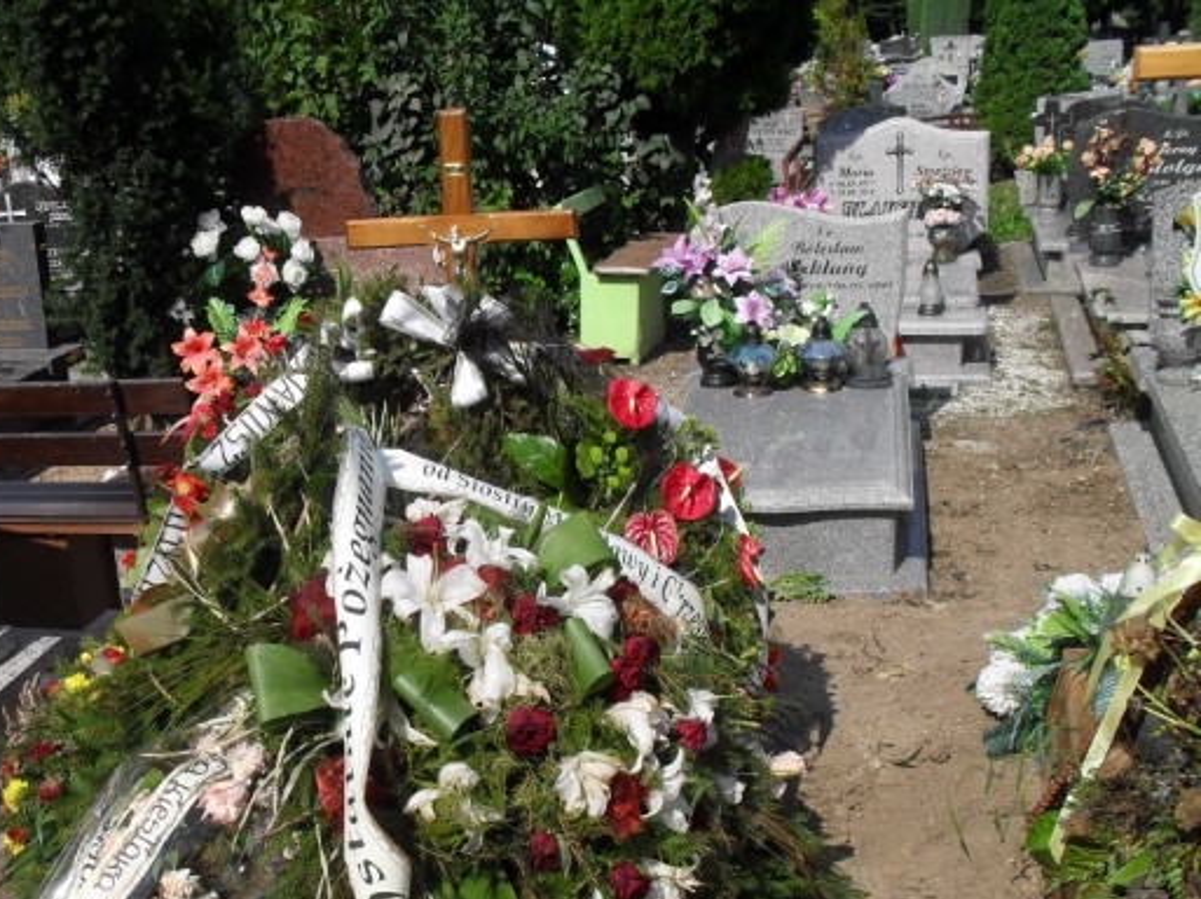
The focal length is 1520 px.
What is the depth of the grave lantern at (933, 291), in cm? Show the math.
Edge pixels: (932, 258), (932, 316)
True size ≈ 27.2 cm
Size in the image = 316 - 258 = 58 px
Depth = focal length · true size / size in the image = 1520 · 27.2 / 58 = 712.8 cm
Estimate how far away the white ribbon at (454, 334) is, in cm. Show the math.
Edge pixels: (394, 291), (488, 397)
True size ≈ 31.9 cm
Size in the image = √((488 - 394)² + (397 - 291)²) = 142 px
Depth = focal length · true size / size in the image = 1520 · 31.9 / 142 = 341.5 cm
